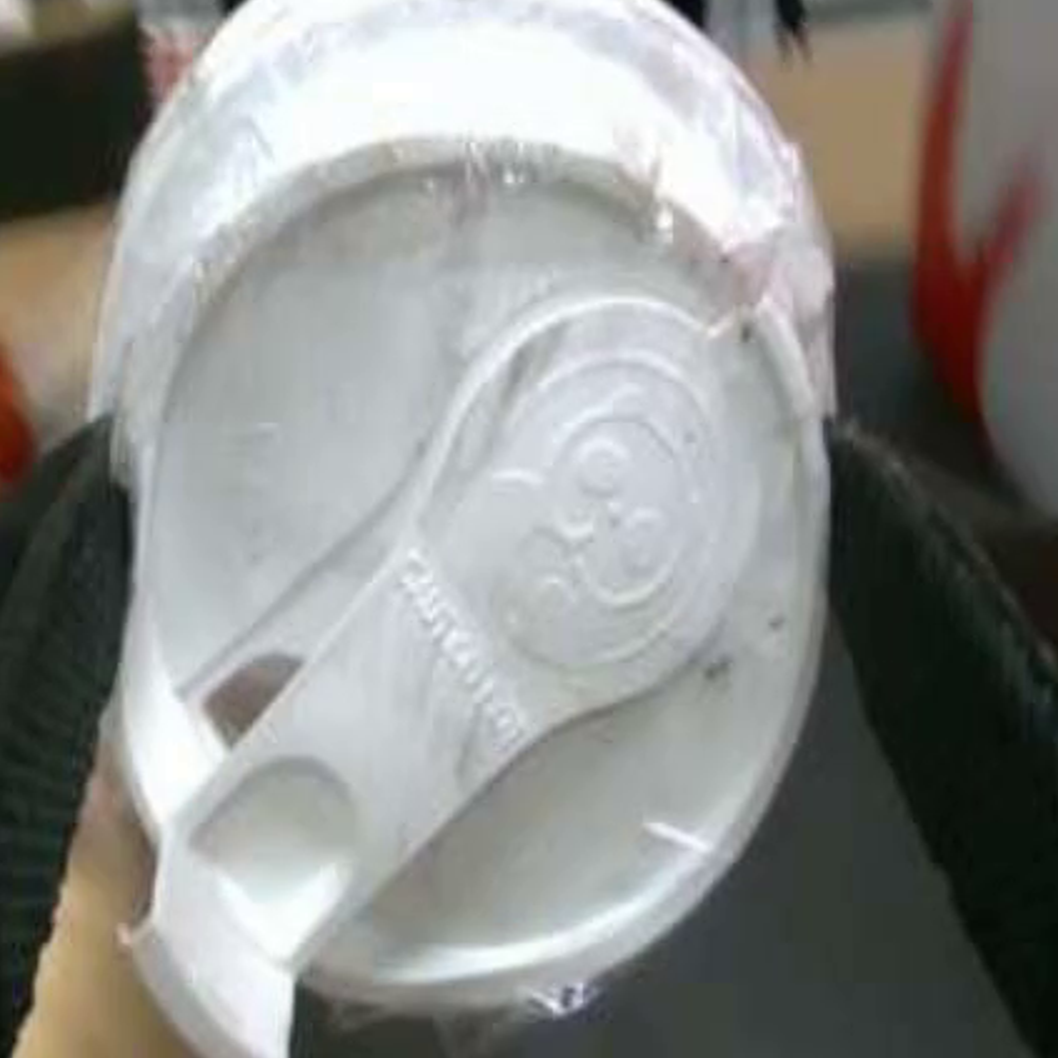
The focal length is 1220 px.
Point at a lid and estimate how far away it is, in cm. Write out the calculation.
Pixel: (473, 541)
Edges: (130, 524), (827, 485)
Size in the image = √((827 - 130)² + (524 - 485)²) = 698 px
Physical size ≈ 6.7 cm
Depth = focal length × physical size / size in the image = 1220 × 6.7 / 698 = 11.7 cm
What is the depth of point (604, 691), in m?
0.12
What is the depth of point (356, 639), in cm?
11.8
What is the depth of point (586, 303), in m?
0.11
